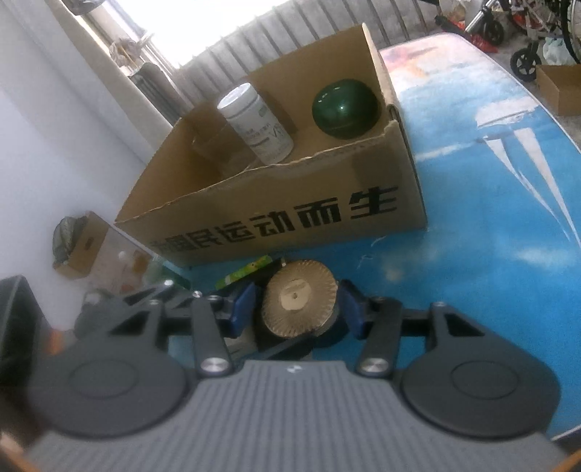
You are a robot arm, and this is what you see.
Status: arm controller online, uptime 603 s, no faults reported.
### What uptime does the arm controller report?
603 s

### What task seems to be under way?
Packing items into a cardboard box

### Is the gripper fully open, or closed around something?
Closed around something

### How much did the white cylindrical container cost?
Can't tell from the photo

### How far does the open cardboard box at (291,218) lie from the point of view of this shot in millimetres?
202 mm

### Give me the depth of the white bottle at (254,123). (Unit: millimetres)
318 mm

